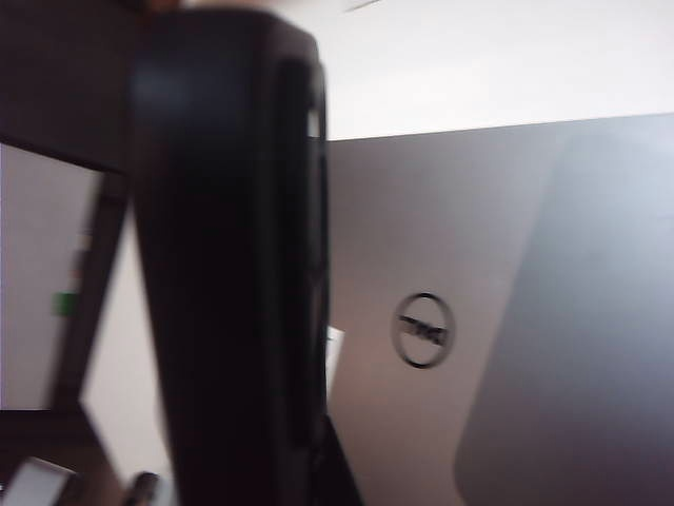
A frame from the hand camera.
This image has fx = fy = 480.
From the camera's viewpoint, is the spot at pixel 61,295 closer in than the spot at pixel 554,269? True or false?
false
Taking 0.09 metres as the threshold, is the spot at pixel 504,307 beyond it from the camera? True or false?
true
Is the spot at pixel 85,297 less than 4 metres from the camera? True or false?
true
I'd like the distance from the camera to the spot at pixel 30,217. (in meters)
1.97 metres
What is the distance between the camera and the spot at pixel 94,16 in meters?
2.30 metres
